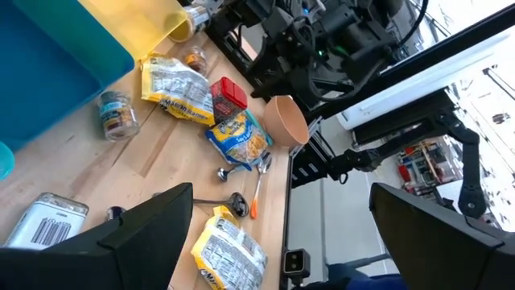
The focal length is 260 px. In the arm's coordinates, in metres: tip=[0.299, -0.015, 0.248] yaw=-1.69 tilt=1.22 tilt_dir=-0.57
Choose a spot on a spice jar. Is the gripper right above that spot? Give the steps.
Spice jar: at (121, 125)
Where the gripper would land: (57, 279)
Offset right in the image ≈ -0.013 m (measured parallel to the ground, though from here the point appears right of the landing spot)
Offset up in the image ≈ 0.169 m
Image right, in the arm's axes = (cos(yaw), sin(yaw)) = (cos(-1.69), sin(-1.69)) = (-0.119, -0.993)
Image up, in the arm's axes = (-sin(yaw), cos(yaw)) = (0.993, -0.119)
Move = offset right · image right + offset up · image up = -0.013 · (-0.119, -0.993) + 0.169 · (0.993, -0.119) = (0.169, -0.007) m
Goal = tip + move = (0.299, -0.015) + (0.169, -0.007) = (0.468, -0.022) m
Length of the move = √(0.169² + (-0.007)²) = 0.169 m
Lined up (within 0.02 m)? 0.169 ≥ 0.02, so no
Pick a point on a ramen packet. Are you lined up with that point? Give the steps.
Ramen packet: at (174, 85)
Where the gripper would land: (57, 279)
Offset right in the image ≈ 0.032 m
Offset up in the image ≈ 0.279 m
Image right, in the arm's axes = (cos(yaw), sin(yaw)) = (cos(-1.69), sin(-1.69)) = (-0.119, -0.993)
Image up, in the arm's axes = (-sin(yaw), cos(yaw)) = (0.993, -0.119)
Move = offset right · image right + offset up · image up = 0.032 · (-0.119, -0.993) + 0.279 · (0.993, -0.119) = (0.273, -0.065) m
Goal = tip + move = (0.299, -0.015) + (0.273, -0.065) = (0.572, -0.080) m
Length of the move = √(0.273² + (-0.065)²) = 0.281 m
Lined up (within 0.02 m)? 0.281 ≥ 0.02, so no
